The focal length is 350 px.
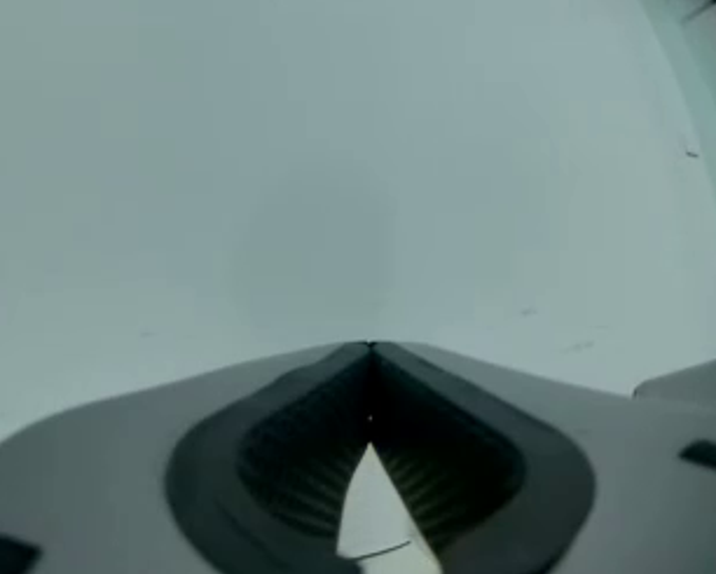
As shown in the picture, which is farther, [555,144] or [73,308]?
[555,144]

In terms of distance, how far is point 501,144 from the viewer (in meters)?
0.554

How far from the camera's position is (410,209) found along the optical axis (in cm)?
50.7

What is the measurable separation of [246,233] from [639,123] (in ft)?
3.061

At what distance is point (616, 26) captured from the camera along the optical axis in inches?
27.39

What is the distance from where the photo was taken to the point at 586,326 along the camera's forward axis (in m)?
0.578

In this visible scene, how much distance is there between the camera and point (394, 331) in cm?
49.4

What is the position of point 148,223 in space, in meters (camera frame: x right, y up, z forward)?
(-0.272, 0.069, 0.419)

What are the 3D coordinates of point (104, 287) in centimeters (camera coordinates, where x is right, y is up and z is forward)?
(-31.9, -1.7, 40.4)

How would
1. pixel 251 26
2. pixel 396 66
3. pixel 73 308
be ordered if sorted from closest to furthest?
pixel 73 308
pixel 251 26
pixel 396 66

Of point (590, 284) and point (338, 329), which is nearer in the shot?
point (338, 329)

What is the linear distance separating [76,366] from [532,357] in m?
0.637

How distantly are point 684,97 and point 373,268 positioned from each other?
1.171m

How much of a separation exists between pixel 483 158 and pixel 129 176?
543 millimetres

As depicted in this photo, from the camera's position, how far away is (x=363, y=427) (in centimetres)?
11.9

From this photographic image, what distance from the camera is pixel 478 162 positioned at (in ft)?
1.770

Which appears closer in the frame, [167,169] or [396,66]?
[167,169]

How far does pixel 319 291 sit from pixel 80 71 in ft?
1.600

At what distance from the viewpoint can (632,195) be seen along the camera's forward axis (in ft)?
2.086

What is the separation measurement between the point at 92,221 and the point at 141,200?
72 millimetres

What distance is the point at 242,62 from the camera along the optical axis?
0.447 meters

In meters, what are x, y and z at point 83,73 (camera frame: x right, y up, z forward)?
(-0.422, 0.286, 0.382)

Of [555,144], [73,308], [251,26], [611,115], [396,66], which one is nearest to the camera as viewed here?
[73,308]
